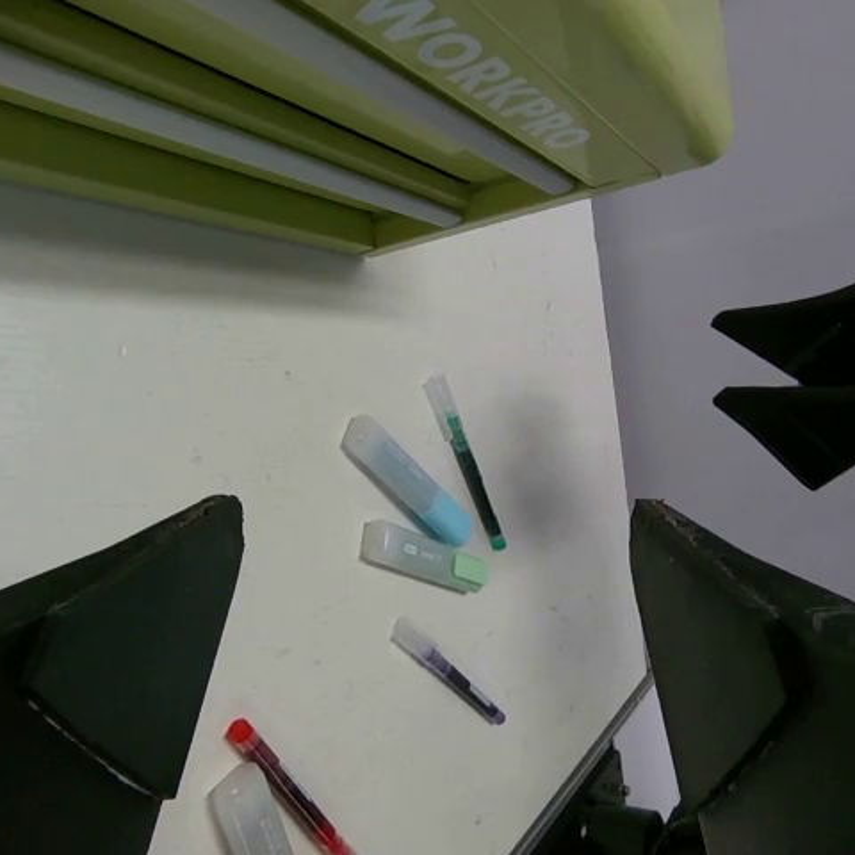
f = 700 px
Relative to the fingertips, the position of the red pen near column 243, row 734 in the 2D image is lower.
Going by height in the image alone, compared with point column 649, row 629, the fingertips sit higher.
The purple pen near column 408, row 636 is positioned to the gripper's left.
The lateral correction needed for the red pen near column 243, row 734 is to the left.
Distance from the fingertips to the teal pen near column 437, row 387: 32 cm.
